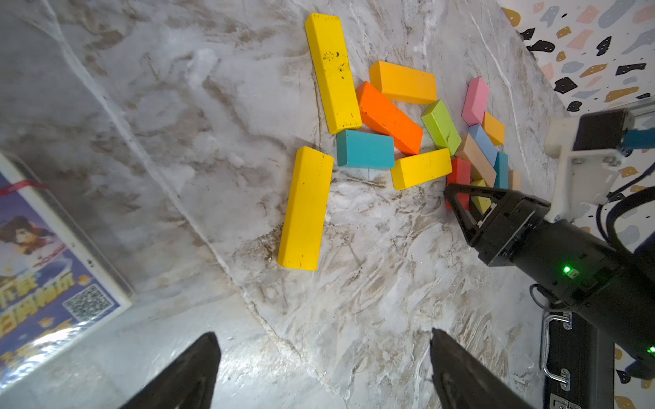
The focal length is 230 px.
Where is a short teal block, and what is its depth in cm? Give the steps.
Position in the image: (365, 149)
Endpoints: (364, 168), (366, 133)
Span in pixels = sqrt((366 - 364)^2 + (168 - 133)^2) = 35 px
Physical span ≈ 3.2 cm
Distance from the camera = focal length * physical span / span in pixels = 230 * 3.2 / 35 = 21.0 cm
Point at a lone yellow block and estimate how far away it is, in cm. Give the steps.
Position in the image: (304, 208)
Endpoints: (296, 269), (315, 150)
Span in pixels = sqrt((315 - 296)^2 + (269 - 150)^2) = 121 px
Physical span ≈ 9.1 cm
Distance from the camera = focal length * physical span / span in pixels = 230 * 9.1 / 121 = 17.3 cm
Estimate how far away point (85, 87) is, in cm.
13.0
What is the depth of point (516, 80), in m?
0.424
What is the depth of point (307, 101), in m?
0.203
